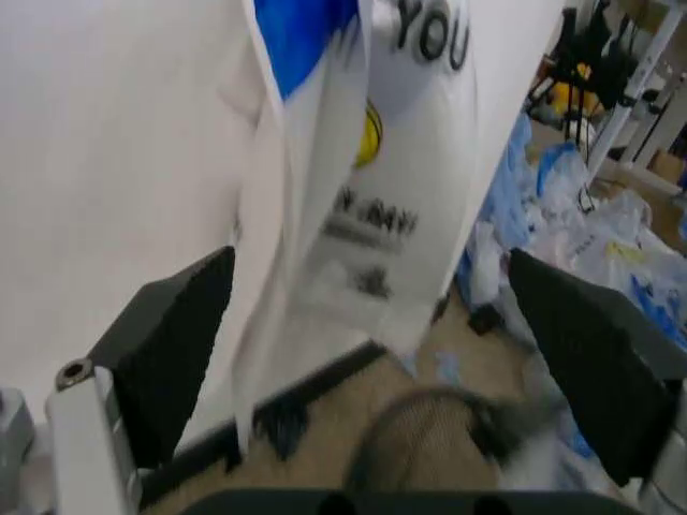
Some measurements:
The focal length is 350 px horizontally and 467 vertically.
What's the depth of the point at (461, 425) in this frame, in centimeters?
66.5 cm
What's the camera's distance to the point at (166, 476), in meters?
0.427 m
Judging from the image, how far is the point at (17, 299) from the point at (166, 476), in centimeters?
26.1 cm
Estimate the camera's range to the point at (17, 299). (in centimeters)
24.0 cm
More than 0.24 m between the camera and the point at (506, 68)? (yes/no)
Yes
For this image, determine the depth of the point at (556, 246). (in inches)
34.9 in
